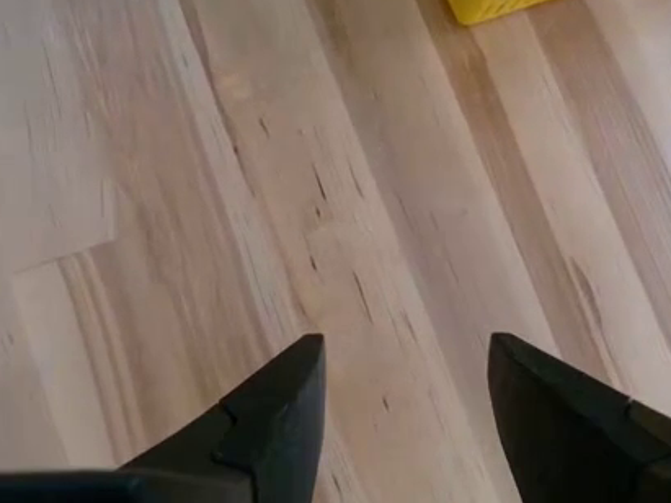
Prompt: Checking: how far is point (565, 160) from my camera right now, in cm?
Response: 21

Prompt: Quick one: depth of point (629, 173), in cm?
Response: 21

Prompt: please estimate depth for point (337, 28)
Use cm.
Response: 21

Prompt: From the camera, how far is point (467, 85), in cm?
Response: 21

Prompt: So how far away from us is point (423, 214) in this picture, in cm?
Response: 20

